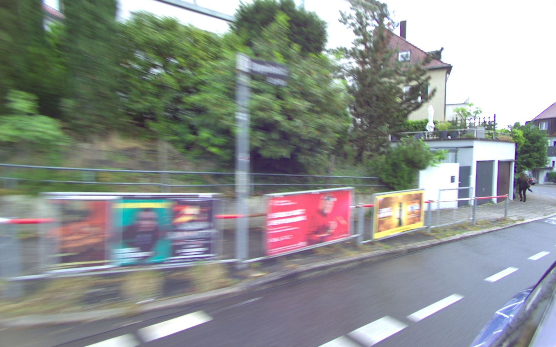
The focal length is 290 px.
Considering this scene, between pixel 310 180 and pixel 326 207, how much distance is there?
9.91ft

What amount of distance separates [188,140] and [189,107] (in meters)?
0.88

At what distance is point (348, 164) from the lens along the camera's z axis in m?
9.81

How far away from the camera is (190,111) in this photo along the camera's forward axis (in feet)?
23.5

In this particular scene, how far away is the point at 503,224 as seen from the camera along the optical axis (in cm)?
863

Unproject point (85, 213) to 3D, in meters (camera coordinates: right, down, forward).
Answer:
(-2.14, 0.47, 3.25)

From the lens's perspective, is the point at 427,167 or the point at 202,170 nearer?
the point at 202,170

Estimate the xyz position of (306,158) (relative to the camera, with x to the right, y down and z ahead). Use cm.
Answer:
(70, -25, 629)

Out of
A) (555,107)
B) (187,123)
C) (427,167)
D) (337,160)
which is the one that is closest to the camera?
(187,123)

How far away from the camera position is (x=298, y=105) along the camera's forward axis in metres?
5.45

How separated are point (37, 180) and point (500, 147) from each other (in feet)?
59.4

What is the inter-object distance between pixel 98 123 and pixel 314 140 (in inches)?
182

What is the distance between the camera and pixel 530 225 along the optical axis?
29.2ft

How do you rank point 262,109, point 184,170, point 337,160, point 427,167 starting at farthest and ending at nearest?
1. point 427,167
2. point 337,160
3. point 184,170
4. point 262,109

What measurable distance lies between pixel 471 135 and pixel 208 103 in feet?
42.9

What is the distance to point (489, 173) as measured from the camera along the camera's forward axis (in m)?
13.9

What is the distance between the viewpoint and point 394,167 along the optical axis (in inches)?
357

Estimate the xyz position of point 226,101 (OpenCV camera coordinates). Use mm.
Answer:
(-948, -1309, 5661)

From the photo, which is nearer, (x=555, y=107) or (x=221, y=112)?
(x=221, y=112)

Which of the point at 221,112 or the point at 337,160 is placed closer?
the point at 221,112

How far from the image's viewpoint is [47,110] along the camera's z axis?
696 centimetres

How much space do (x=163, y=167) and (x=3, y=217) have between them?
2660mm

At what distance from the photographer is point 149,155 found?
6.28 meters
